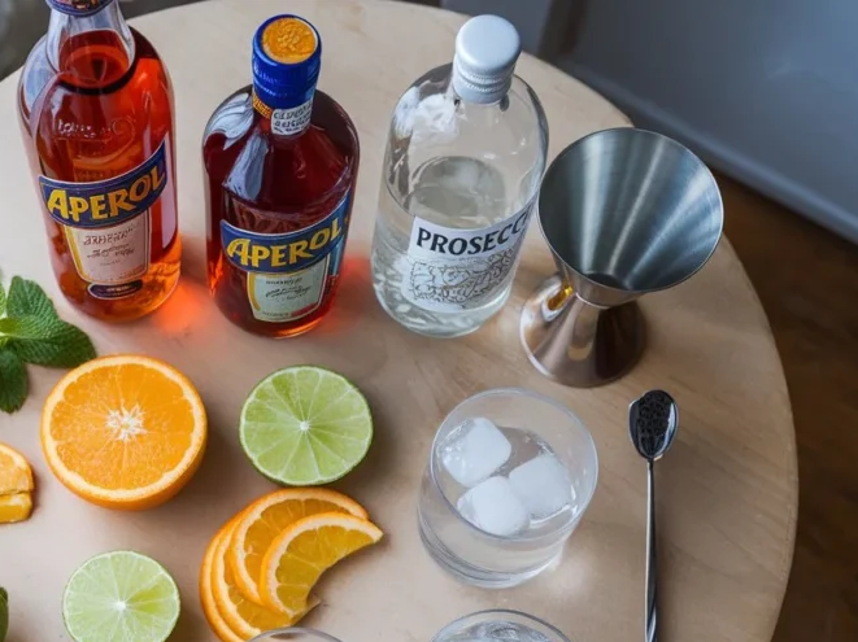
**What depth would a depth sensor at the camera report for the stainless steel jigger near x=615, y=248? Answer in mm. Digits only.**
808

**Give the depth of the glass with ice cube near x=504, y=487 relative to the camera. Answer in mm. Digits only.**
768

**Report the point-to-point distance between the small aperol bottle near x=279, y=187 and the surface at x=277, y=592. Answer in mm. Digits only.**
168

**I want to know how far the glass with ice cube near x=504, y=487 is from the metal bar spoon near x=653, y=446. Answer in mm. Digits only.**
76

